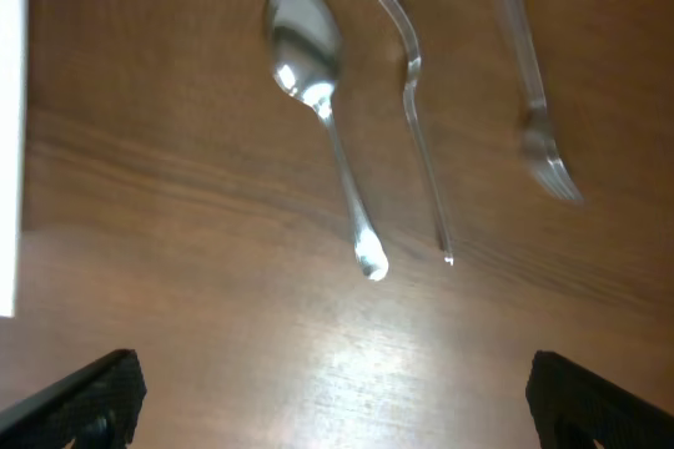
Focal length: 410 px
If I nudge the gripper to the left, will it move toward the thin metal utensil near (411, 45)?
No.
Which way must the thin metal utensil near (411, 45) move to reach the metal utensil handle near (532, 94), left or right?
right
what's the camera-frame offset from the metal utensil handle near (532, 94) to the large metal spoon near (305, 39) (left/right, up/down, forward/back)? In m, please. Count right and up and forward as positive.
-0.145, 0.025, -0.022
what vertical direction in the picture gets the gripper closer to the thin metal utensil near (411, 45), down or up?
up
